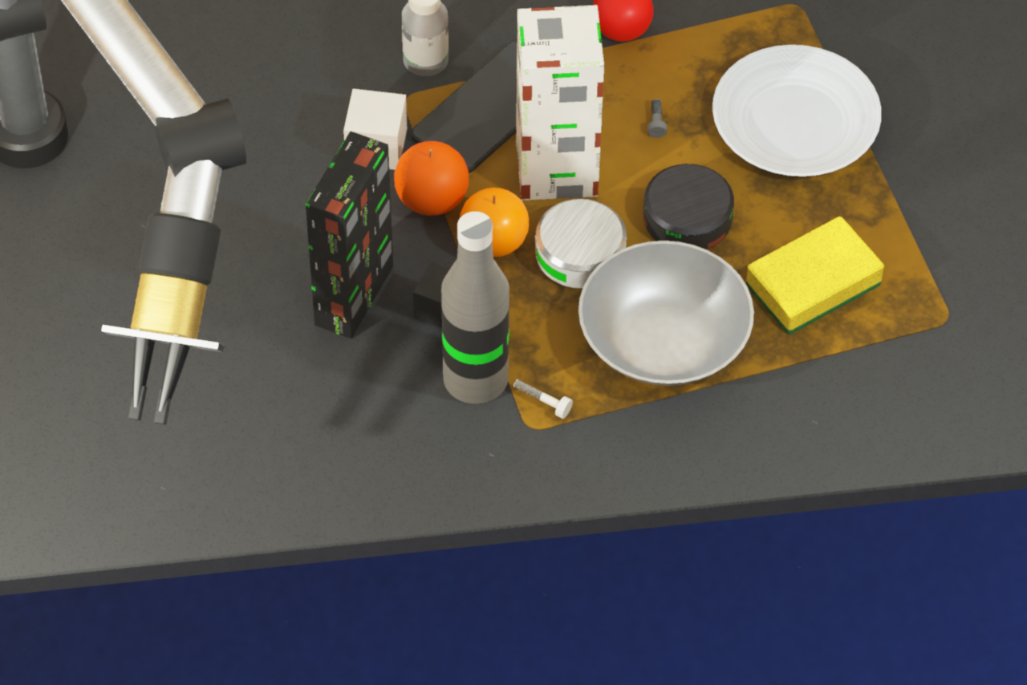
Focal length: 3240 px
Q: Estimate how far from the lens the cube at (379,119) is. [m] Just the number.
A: 3.08
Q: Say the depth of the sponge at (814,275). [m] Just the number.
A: 3.01
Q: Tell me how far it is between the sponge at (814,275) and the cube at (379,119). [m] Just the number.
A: 0.44
